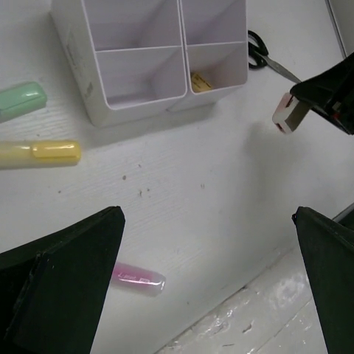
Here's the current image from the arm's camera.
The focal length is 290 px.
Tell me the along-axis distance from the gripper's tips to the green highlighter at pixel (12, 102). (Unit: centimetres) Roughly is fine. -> Around 15 cm forward.
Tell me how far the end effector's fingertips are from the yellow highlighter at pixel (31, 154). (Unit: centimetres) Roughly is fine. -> Something like 23 cm.
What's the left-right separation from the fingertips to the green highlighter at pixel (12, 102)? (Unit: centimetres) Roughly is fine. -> Best guess: 19 cm to the left.
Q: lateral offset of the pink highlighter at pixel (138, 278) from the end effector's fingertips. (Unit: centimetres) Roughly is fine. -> Close to 9 cm to the left.
